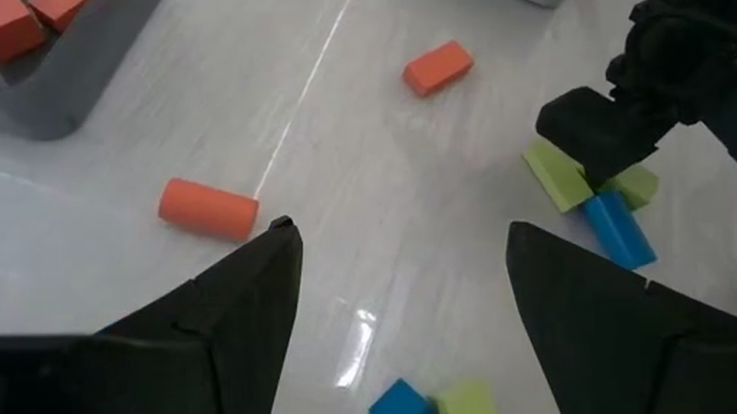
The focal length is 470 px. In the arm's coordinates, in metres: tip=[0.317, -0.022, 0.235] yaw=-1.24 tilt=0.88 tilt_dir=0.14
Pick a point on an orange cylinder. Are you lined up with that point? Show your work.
Orange cylinder: pixel (205, 208)
Spot straight below the gripper: (302, 355)
Error right in the image ≈ -0.072 m
Error up in the image ≈ 0.085 m
Image right, in the arm's axes = (cos(yaw), sin(yaw)) = (cos(-1.24), sin(-1.24)) = (0.325, -0.946)
Image up, in the arm's axes = (-sin(yaw), cos(yaw)) = (0.946, 0.325)
Move = error right * image right + error up * image up = -0.072 * (0.325, -0.946) + 0.085 * (0.946, 0.325) = (0.057, 0.096) m
Goal = tip + move = (0.317, -0.022) + (0.057, 0.096) = (0.374, 0.074) m
Length of the move = sqrt(0.057^2 + 0.096^2) = 0.112 m
Lined up (within 0.02 m)? 0.112 >= 0.02, so no
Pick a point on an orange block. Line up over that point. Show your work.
Orange block: pixel (436, 67)
Spot straight below the gripper: (302, 355)
Error right in the image ≈ 0.098 m
Error up in the image ≈ 0.233 m
Image right, in the arm's axes = (cos(yaw), sin(yaw)) = (cos(-1.24), sin(-1.24)) = (0.325, -0.946)
Image up, in the arm's axes = (-sin(yaw), cos(yaw)) = (0.946, 0.325)
Move = error right * image right + error up * image up = 0.098 * (0.325, -0.946) + 0.233 * (0.946, 0.325) = (0.252, -0.017) m
Goal = tip + move = (0.317, -0.022) + (0.252, -0.017) = (0.569, -0.039) m
Length of the move = sqrt(0.252^2 + (-0.017)^2) = 0.253 m
Lined up before the move (within 0.02 m)? 0.253 >= 0.02, so no
